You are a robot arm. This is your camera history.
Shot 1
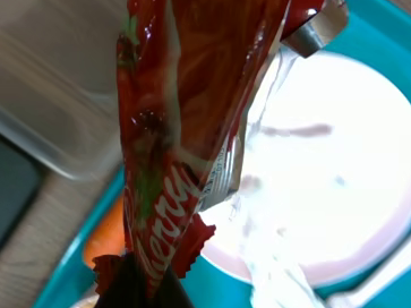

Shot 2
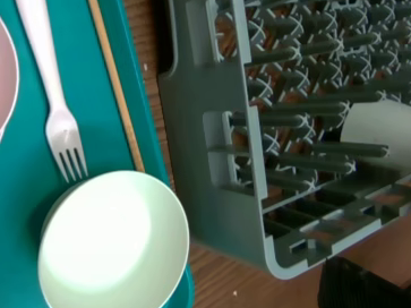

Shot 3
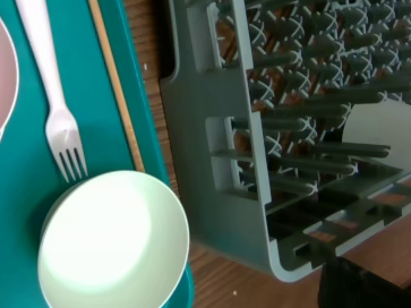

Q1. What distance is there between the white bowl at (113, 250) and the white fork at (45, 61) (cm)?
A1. About 16.3 cm

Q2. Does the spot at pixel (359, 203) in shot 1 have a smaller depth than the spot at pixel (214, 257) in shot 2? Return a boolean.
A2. True

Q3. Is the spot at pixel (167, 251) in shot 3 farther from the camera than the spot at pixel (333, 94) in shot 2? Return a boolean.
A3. False

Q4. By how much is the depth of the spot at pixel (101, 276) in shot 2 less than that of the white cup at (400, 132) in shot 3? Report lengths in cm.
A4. 9.7 cm

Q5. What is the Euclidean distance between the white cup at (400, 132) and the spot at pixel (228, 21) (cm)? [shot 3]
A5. About 23.0 cm

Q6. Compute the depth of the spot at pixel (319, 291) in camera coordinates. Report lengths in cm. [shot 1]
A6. About 34.0 cm

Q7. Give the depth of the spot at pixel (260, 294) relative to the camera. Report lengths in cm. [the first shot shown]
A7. About 30.5 cm

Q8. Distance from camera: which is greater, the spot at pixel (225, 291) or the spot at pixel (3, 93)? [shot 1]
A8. The spot at pixel (225, 291)

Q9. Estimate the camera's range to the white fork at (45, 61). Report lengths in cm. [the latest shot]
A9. About 25.3 cm

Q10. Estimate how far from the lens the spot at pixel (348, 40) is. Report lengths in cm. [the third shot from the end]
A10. About 28.0 cm

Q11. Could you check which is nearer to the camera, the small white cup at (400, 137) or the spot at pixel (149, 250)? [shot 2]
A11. The spot at pixel (149, 250)

